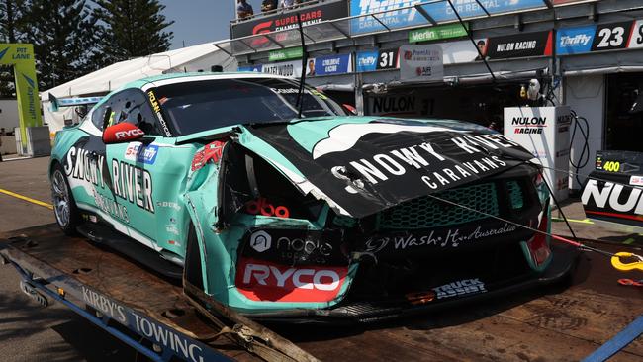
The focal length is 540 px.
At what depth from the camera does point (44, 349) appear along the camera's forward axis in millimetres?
3922

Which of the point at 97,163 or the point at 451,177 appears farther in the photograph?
the point at 97,163

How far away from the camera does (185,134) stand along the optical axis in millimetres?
3512

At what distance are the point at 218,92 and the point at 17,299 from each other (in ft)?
9.52

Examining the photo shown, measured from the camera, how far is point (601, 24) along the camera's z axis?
29.4 feet

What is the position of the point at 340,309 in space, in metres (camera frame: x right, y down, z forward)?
(0.09, 0.58, 2.44)

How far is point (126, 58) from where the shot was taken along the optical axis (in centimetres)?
4850

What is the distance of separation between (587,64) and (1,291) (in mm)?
9217

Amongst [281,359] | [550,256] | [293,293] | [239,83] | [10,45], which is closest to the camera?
[281,359]

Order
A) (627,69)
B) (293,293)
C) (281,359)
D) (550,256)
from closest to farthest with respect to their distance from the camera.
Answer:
(281,359), (293,293), (550,256), (627,69)

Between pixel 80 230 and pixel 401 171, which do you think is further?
pixel 80 230

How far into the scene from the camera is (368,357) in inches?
87.8

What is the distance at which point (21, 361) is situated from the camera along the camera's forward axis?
12.2 feet

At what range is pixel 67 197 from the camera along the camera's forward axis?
4.91 m

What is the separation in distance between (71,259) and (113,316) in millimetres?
1466

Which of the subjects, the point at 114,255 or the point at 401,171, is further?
the point at 114,255

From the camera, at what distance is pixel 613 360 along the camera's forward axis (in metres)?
2.05

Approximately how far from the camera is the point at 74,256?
4293 millimetres

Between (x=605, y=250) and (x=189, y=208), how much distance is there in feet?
8.91

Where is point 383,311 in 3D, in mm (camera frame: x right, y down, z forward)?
(282, 594, 2465)

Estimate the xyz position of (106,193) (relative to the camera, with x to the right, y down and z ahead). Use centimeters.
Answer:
(-167, 10, 419)

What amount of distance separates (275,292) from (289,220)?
36cm

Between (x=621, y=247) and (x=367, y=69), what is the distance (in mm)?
10112
